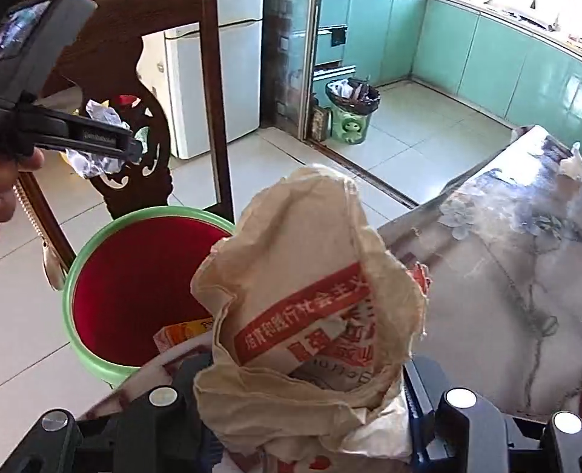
### Estimate the camera's range to the tan wrapper at (309, 313). I need it in millimetres.
~81 mm

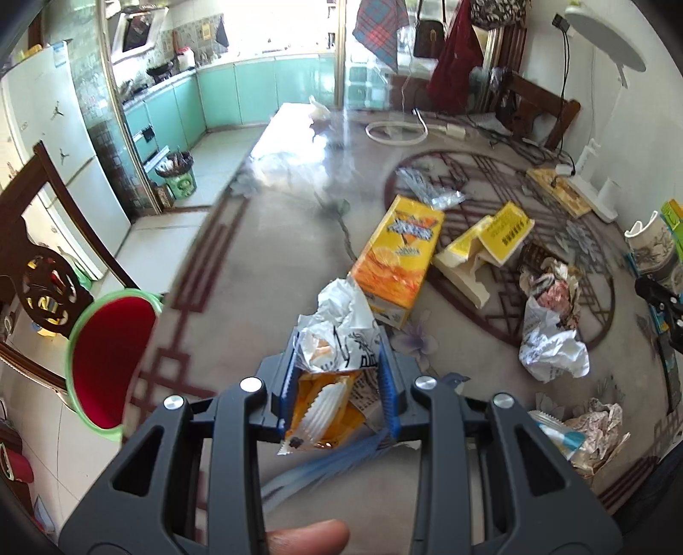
### Estimate the camera's range to the orange drink carton at (399, 260). I need it in millimetres.
~223 mm

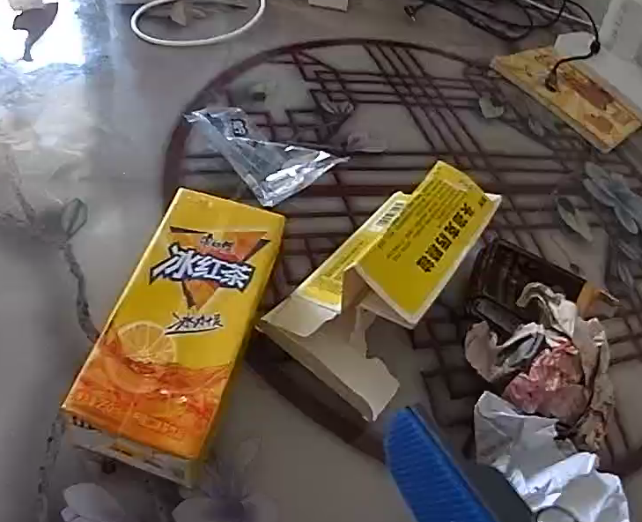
### Estimate the camera's range to the surface at (442, 153). I need it in millimetres.
~397 mm

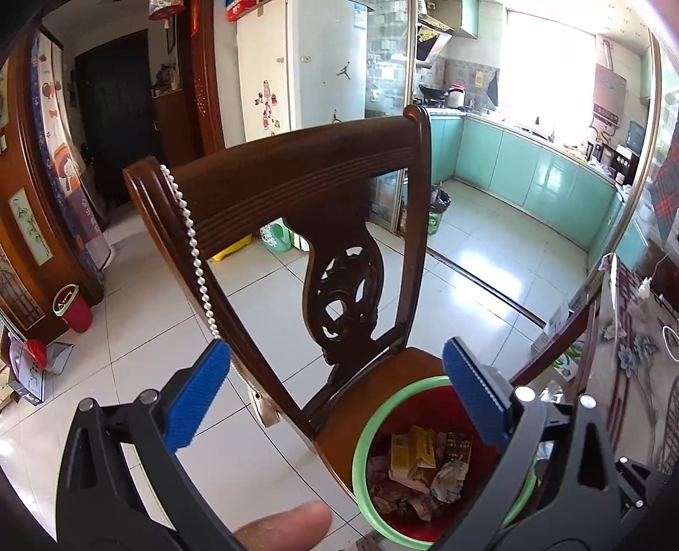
### Estimate the camera's range to the yellow packet at (413, 451). I need it in millimetres.
~336 mm

